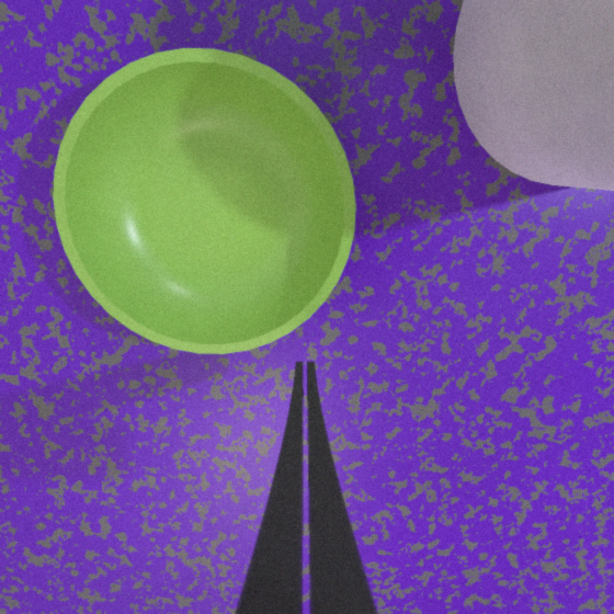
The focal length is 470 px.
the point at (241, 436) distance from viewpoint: 17.1 centimeters
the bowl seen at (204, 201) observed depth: 14.2 centimeters
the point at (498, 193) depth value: 14.7 centimeters
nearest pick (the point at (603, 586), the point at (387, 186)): The point at (387, 186)
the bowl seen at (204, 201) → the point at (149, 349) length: 5.5 centimeters
